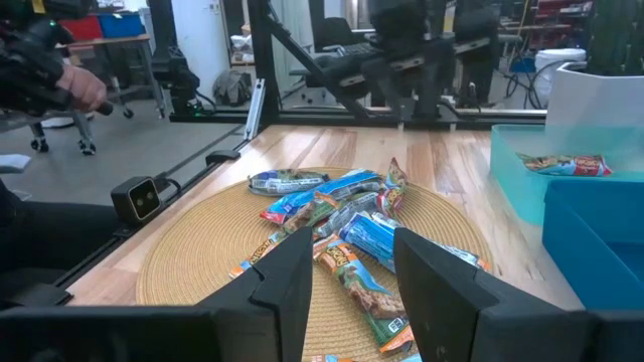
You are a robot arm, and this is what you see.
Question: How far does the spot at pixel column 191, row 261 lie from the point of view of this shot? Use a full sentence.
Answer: In this image, the depth of the spot at pixel column 191, row 261 is roughly 0.341 meters.

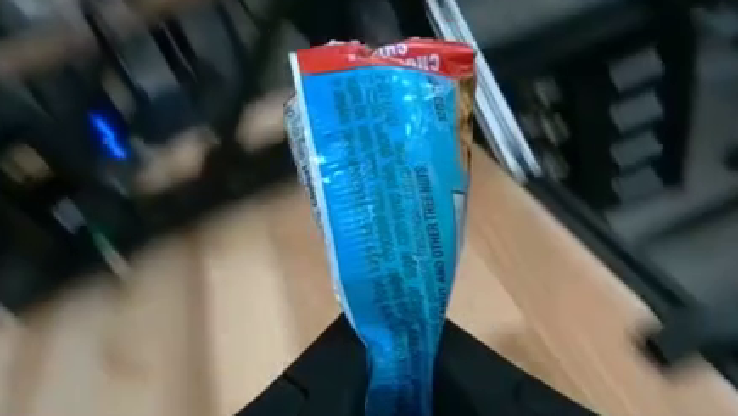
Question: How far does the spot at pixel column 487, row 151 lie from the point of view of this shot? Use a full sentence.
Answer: In this image, the depth of the spot at pixel column 487, row 151 is roughly 0.424 meters.

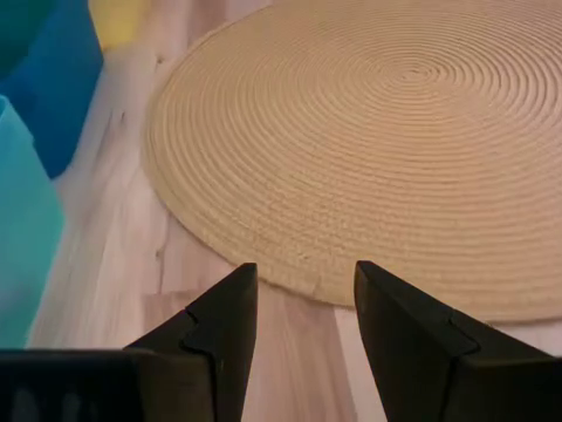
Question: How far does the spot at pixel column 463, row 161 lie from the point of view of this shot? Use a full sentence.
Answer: In this image, the depth of the spot at pixel column 463, row 161 is roughly 0.211 meters.

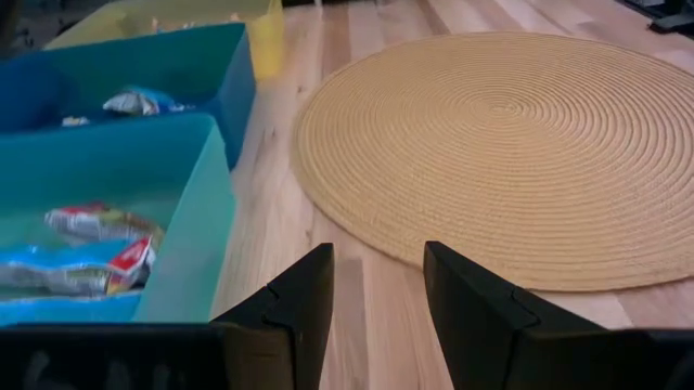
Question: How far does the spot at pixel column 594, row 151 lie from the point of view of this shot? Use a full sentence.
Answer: In this image, the depth of the spot at pixel column 594, row 151 is roughly 0.267 meters.

